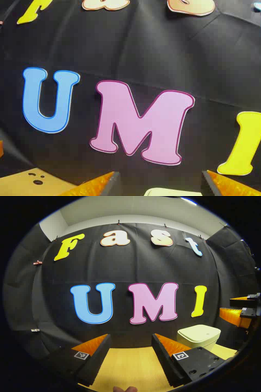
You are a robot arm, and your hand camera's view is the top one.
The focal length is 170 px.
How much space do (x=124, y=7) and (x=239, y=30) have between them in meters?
0.470

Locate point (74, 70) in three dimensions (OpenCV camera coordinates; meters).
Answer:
(-0.219, -0.121, 0.609)

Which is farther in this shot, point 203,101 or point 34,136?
point 34,136

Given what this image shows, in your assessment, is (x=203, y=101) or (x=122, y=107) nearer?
(x=203, y=101)

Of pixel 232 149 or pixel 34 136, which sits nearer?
pixel 232 149

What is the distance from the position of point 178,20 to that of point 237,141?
1.785 ft

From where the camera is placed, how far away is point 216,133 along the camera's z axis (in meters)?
0.494

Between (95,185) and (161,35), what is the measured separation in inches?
22.11

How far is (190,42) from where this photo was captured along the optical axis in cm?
52.1

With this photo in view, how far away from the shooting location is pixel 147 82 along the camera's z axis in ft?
1.797

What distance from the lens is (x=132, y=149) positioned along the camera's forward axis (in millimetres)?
563

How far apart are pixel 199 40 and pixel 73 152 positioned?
2.287ft

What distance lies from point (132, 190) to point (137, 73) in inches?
21.08

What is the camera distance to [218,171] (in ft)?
1.601

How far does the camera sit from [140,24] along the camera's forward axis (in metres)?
0.565

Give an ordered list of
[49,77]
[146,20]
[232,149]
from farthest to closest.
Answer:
[49,77] → [146,20] → [232,149]

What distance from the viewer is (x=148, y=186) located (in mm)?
573

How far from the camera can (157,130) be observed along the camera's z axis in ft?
1.765

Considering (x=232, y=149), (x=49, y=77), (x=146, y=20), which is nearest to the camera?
(x=232, y=149)

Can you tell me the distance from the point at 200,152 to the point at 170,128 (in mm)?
147

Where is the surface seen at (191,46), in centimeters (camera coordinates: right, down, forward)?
(20.5, -20.6, 52.0)

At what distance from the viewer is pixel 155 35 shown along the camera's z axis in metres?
0.550

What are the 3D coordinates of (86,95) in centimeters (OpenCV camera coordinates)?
(-16.1, -0.9, 59.7)
